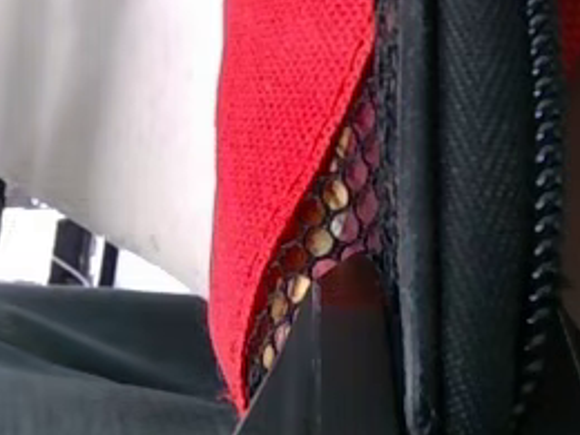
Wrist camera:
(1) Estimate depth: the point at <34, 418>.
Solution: 579 mm.
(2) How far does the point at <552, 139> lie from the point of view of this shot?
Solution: 66 mm.
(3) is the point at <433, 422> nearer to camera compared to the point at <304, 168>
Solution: Yes.
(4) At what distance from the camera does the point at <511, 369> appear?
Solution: 64 mm.
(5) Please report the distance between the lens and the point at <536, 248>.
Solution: 64 mm.
